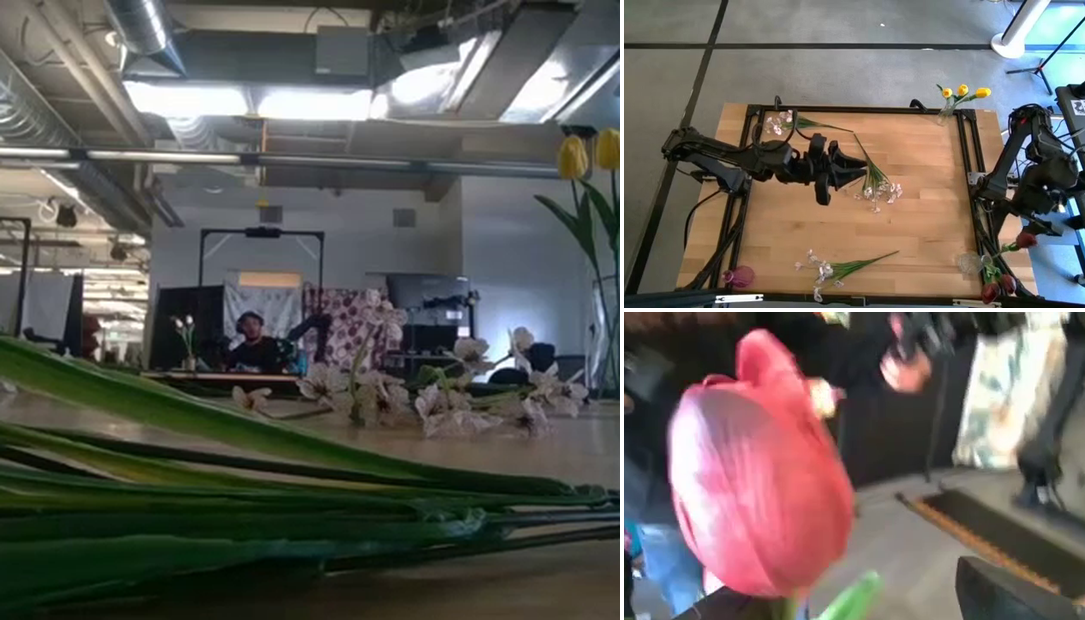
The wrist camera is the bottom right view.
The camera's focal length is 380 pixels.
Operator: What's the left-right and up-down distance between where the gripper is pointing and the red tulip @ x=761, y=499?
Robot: left 2.3 cm; up 3.2 cm
